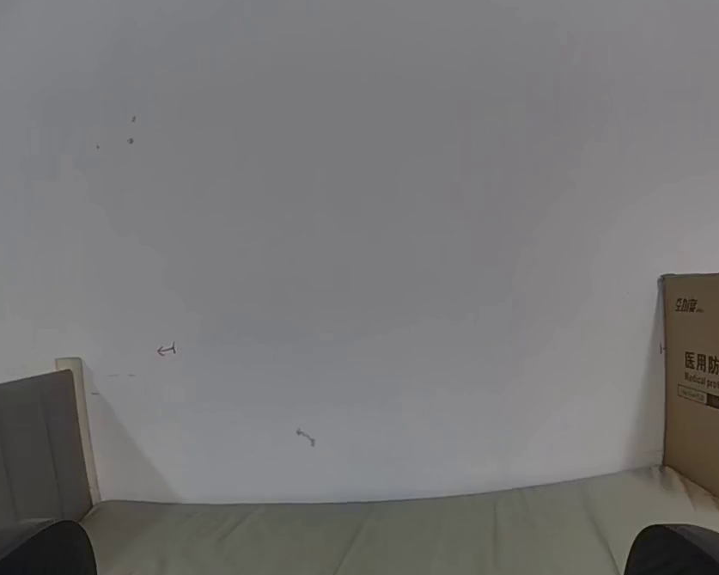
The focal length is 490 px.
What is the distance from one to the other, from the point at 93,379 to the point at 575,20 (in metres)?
1.62

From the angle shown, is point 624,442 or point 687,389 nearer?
point 687,389

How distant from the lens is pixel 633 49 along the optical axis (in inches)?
44.08

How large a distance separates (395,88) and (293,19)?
338 millimetres

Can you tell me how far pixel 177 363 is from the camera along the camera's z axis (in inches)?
45.03

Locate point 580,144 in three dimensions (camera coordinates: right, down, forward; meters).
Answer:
(0.558, -0.363, 1.125)

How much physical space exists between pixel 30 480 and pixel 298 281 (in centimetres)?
76.8

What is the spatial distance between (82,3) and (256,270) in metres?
1.03

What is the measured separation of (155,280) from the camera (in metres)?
1.15

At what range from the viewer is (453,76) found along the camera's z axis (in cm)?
114.2

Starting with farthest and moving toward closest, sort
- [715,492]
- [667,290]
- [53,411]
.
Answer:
[667,290]
[53,411]
[715,492]

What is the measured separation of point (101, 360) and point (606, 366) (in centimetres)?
128.9

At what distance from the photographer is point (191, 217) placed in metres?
1.15

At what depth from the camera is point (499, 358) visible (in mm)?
1123

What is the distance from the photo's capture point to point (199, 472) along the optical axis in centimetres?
113.4

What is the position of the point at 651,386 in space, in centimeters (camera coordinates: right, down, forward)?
(75.8, 25.5, 110.7)

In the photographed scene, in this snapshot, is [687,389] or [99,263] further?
[99,263]

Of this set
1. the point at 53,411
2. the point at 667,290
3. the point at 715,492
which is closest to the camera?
the point at 715,492

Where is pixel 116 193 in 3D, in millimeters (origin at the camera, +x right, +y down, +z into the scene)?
(-632, -245, 1159)

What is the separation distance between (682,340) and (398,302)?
0.72 metres

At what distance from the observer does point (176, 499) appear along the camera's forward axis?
1.13 m

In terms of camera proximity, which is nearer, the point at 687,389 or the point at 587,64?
the point at 687,389

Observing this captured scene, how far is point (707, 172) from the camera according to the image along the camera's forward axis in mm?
1105
